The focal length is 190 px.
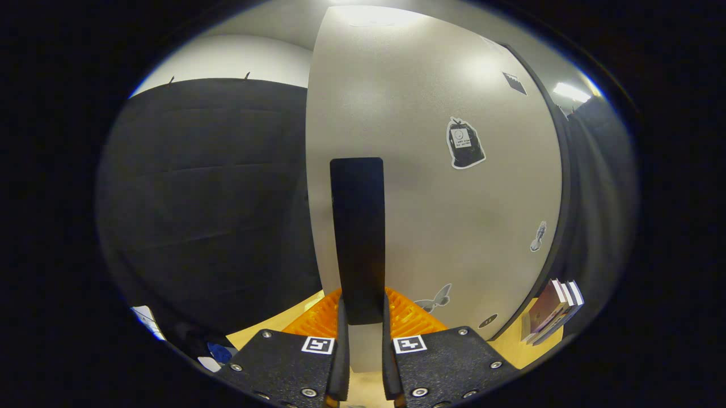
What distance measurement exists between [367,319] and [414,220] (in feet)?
0.344

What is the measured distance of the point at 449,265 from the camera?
0.545ft

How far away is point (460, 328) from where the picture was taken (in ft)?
0.227

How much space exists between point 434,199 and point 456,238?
0.050 metres

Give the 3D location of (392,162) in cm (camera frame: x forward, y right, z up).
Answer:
(14.7, 2.0, 4.6)

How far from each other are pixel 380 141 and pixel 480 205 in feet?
0.394

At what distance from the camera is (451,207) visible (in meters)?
0.157

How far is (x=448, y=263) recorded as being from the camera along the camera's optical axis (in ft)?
0.543

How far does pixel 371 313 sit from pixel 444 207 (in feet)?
0.394

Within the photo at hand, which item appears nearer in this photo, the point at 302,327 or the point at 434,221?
the point at 302,327

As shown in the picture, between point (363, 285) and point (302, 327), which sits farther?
point (363, 285)

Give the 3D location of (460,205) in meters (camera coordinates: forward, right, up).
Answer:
(0.159, 0.086, 0.006)

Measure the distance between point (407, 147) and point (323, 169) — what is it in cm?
7.3

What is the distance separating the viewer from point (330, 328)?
0.286 ft

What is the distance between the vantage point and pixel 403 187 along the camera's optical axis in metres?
0.151

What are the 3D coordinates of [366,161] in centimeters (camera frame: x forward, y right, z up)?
(11.2, -0.1, 3.6)

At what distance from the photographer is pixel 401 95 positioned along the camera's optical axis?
138mm

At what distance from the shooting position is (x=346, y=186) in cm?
11.2

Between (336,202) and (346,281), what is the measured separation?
0.065 meters

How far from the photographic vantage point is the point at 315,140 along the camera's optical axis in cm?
13.4

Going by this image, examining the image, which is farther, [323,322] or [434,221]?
[434,221]
